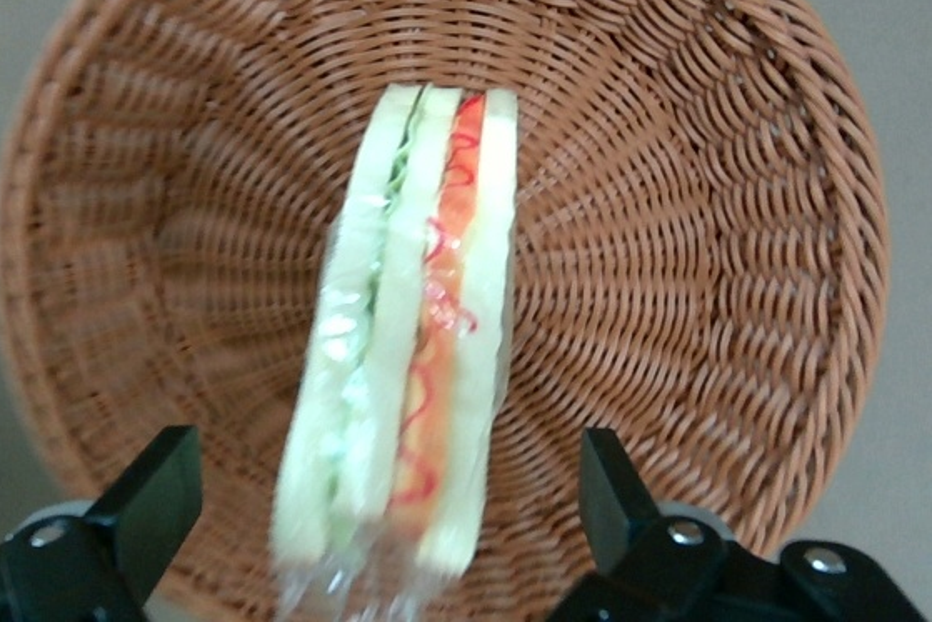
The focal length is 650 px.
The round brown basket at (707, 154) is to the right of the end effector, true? yes
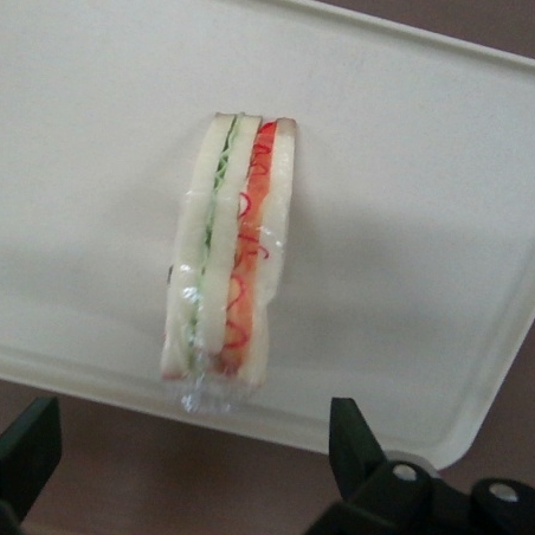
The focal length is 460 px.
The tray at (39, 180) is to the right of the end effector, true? no
